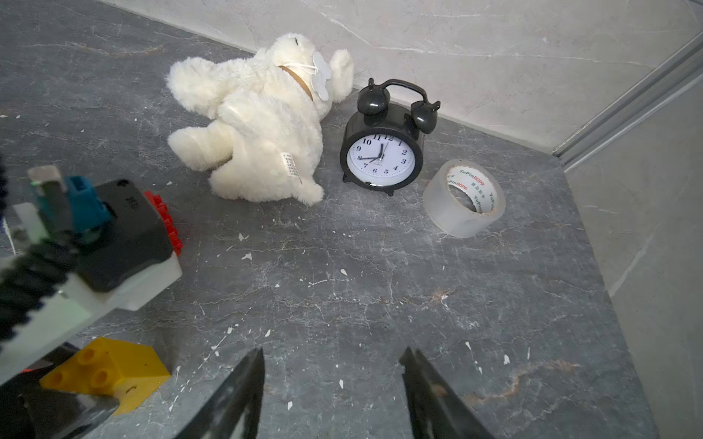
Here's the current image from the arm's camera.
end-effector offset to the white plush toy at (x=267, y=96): Left 6.7 centimetres, then up 8.2 centimetres, then forward 18.4 centimetres.
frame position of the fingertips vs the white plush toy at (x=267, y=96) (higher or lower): Lower.
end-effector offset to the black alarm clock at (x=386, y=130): Right 4.9 centimetres, then up 5.0 centimetres, then forward 21.5 centimetres.
